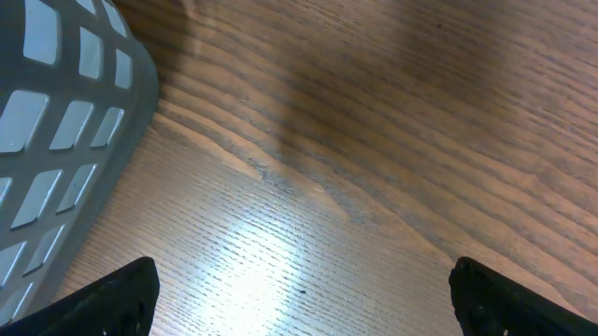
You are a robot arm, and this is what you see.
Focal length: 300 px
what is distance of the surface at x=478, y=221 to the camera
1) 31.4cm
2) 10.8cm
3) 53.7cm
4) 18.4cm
4
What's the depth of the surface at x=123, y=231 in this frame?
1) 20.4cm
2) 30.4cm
1
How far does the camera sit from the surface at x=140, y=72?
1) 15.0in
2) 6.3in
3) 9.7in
2
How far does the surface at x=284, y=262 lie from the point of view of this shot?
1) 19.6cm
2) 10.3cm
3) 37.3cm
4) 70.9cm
1
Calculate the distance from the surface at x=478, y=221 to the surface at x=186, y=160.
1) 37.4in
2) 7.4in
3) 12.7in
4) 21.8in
2
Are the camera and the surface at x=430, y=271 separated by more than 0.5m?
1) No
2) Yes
1
